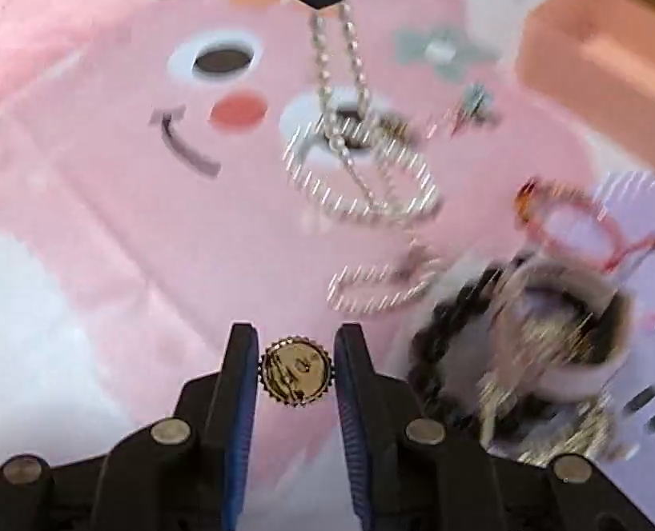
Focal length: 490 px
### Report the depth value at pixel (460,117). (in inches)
About 11.7 inches.

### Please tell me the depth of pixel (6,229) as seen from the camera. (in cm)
About 25.7 centimetres.

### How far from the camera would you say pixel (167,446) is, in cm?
About 7.4 centimetres.

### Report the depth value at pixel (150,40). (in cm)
About 35.0 centimetres.

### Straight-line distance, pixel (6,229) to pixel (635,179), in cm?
About 40.1 centimetres.

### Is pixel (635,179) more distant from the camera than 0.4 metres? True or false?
False.

